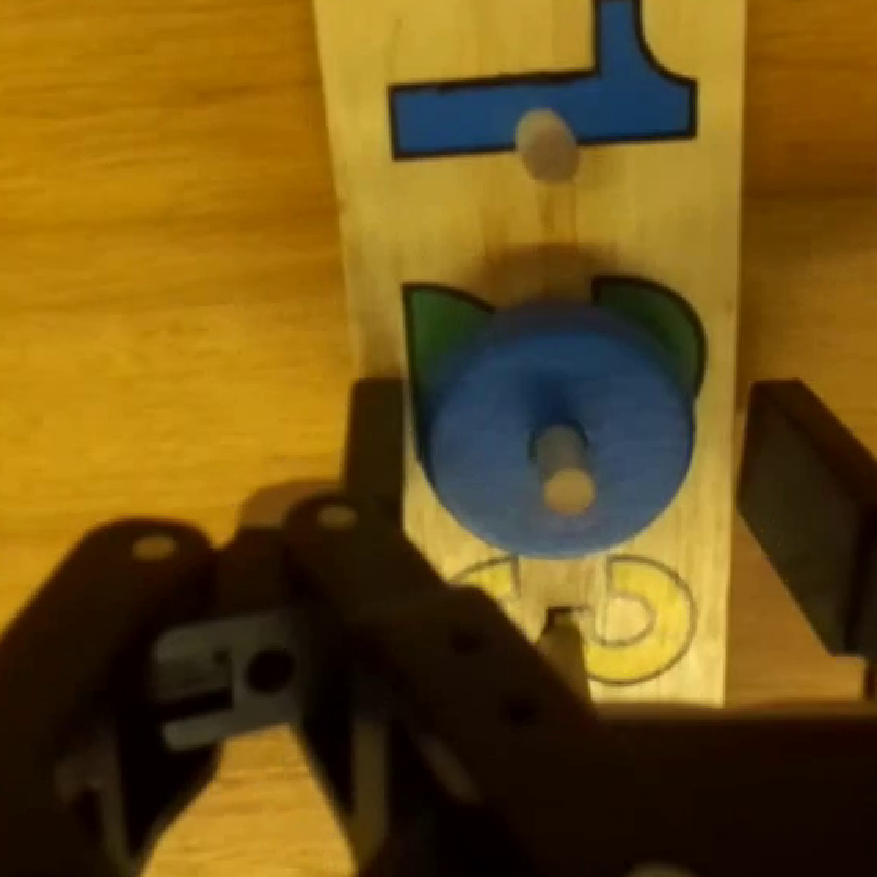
**Question:** Would moving the blue numeral a bit to the right, as the camera sees it, bring it sideways closer to the blue disc?
**Answer:** no

**Question:** With x counting up from the image's left edge, would assigning the blue disc's x to the blue numeral by mistake give an x that is too small or too large?
**Answer:** too small

